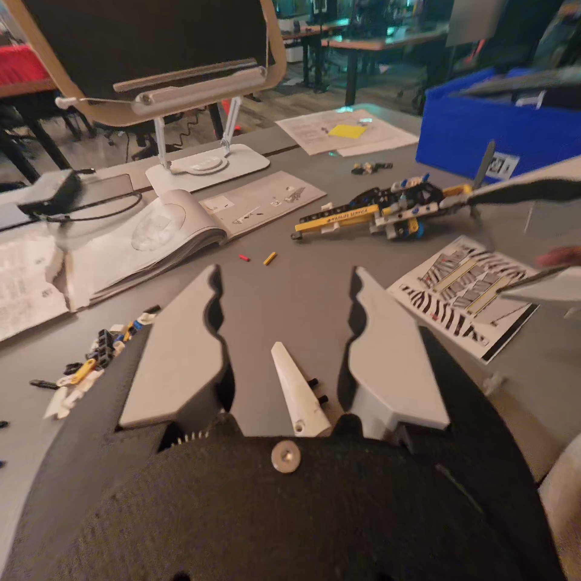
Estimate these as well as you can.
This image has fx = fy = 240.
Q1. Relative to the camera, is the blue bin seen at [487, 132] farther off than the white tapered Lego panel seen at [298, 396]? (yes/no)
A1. yes

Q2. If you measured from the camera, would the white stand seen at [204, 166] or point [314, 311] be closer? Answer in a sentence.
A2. When the white stand seen at [204, 166] and point [314, 311] are compared by distance to the camera, the closer is point [314, 311].

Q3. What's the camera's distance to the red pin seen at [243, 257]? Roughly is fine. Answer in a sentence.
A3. The red pin seen at [243, 257] appears at a camera distance of 12in.

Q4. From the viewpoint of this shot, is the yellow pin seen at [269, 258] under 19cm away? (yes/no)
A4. no

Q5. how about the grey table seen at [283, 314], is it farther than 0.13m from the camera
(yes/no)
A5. yes

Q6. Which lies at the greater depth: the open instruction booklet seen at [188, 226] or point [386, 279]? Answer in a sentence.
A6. Comparing the open instruction booklet seen at [188, 226] with point [386, 279], the object at greater depth is the open instruction booklet seen at [188, 226].

